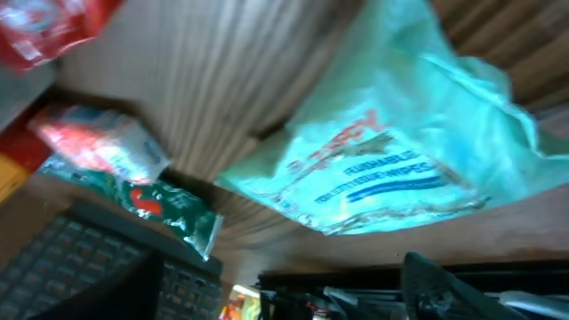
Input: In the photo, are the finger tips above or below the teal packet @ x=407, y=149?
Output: Below
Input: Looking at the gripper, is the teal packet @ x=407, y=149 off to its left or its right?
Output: Right
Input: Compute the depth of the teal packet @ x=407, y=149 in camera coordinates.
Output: 8.1 cm
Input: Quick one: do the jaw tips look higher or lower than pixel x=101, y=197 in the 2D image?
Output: Lower
